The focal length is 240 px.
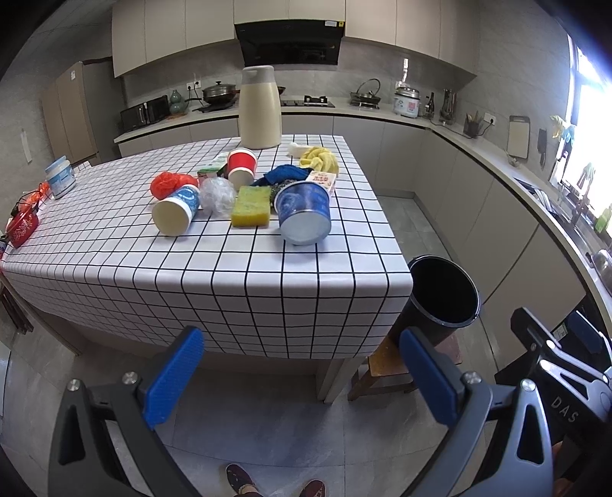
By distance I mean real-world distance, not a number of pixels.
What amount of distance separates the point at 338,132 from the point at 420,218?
102.5 centimetres

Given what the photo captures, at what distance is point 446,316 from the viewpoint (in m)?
0.596

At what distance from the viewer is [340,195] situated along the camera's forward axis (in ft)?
1.401

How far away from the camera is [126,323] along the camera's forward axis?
1.198 feet

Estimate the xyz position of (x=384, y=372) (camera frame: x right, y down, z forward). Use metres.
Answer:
(0.251, 0.333, 0.594)

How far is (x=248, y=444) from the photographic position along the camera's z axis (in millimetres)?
741

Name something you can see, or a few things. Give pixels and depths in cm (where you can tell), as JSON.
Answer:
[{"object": "big blue tub", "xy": [302, 212], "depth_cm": 27.4}, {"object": "red pouch", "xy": [22, 226]}, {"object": "checked table", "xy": [214, 275], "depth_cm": 28.4}, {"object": "red cup", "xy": [241, 166], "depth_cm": 41.2}, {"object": "small blue paper cup", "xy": [176, 209], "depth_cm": 31.2}, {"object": "white jar", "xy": [61, 177]}]

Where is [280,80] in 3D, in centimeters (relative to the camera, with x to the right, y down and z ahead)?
(-17.5, -171.5, 174.3)

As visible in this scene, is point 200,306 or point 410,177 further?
point 410,177

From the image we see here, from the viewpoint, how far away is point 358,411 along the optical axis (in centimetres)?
84.9

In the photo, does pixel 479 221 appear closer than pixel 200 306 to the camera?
No

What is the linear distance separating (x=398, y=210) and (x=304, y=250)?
188.4 centimetres

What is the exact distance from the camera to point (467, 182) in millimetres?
1190

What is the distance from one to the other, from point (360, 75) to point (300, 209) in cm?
228.3

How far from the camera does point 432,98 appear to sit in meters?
1.566

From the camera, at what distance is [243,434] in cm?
76.9

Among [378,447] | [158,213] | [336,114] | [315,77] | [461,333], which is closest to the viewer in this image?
[158,213]

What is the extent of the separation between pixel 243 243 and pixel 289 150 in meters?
0.357
